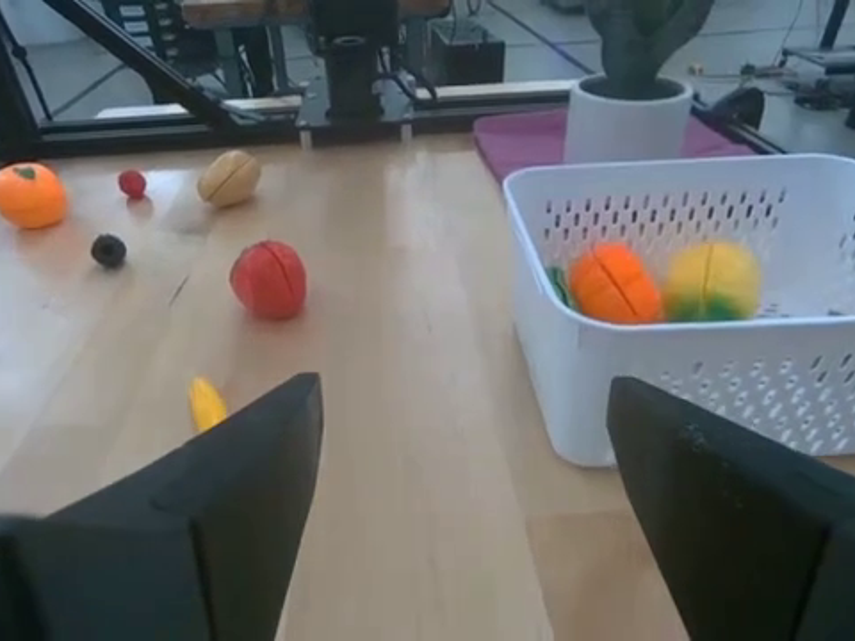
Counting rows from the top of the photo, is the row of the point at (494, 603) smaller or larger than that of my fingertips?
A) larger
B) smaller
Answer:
A)
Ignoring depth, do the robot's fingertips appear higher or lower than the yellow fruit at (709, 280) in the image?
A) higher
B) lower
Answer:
B)
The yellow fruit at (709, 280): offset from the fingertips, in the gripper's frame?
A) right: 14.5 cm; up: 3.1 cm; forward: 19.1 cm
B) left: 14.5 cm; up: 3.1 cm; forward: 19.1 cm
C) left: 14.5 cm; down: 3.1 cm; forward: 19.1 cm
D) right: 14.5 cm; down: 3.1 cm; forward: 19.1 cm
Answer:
D)
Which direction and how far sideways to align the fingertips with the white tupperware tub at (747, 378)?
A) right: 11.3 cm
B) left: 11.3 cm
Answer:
A)
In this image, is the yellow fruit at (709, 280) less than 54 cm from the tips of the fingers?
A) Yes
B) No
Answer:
A)
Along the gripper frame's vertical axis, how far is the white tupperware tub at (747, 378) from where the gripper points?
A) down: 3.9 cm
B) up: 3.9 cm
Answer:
A)
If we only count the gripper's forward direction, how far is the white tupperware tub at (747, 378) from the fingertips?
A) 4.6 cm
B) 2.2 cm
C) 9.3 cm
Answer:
C)
